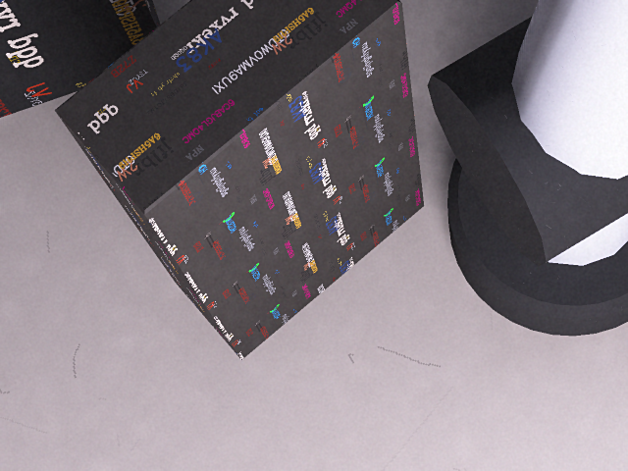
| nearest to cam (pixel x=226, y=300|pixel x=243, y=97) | pixel x=243, y=97 |
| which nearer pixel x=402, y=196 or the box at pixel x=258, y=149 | box at pixel x=258, y=149 |
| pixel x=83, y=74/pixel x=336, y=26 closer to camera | pixel x=336, y=26 |
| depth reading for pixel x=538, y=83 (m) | 0.430 |
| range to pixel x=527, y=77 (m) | 0.445 |
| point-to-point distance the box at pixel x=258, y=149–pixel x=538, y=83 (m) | 0.085 |
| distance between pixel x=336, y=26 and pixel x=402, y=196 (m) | 0.158 |
